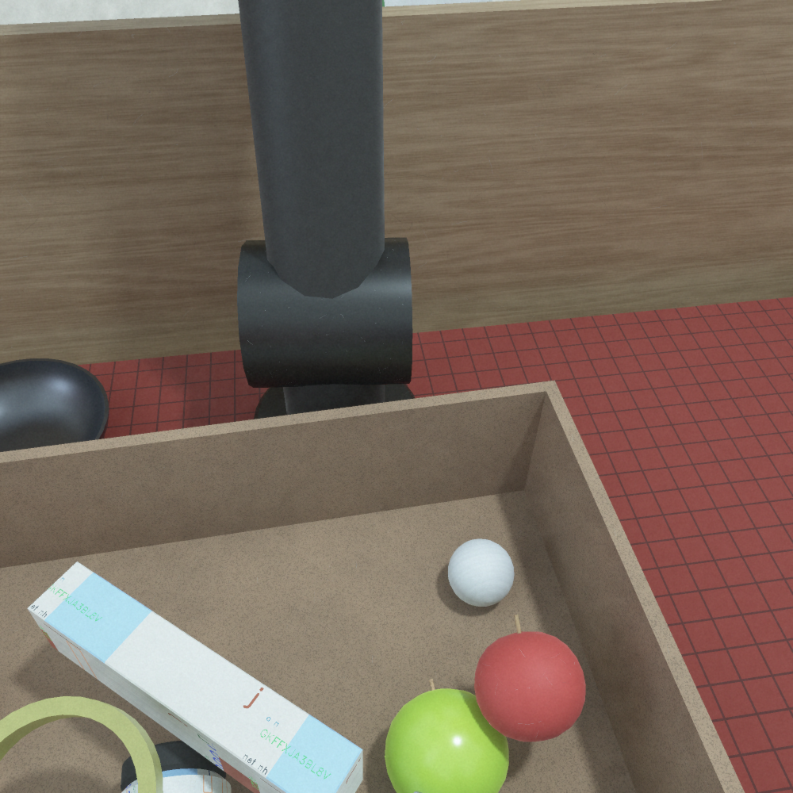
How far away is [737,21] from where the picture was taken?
60.3 cm

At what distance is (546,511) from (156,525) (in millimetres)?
291

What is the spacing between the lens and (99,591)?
1.404ft

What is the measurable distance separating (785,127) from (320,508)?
0.54m

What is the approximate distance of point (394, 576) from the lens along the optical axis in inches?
21.84

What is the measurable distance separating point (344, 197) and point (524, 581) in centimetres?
30.4

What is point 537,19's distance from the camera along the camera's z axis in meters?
0.58

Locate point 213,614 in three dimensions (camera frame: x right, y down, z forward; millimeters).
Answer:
(-130, 156, 533)

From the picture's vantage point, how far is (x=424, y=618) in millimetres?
532

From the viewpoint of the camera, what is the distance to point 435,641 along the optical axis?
1.708ft

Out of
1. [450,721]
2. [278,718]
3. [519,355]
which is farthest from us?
[519,355]

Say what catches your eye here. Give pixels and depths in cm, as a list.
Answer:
- box (193, 690): 39.0 cm

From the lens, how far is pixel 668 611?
540 millimetres

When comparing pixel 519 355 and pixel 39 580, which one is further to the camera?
pixel 519 355

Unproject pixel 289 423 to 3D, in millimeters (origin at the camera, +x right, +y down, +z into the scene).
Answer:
(-72, 18, 503)

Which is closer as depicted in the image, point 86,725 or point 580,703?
point 580,703

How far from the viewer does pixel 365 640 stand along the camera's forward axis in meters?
0.52

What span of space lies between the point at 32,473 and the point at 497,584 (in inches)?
12.51
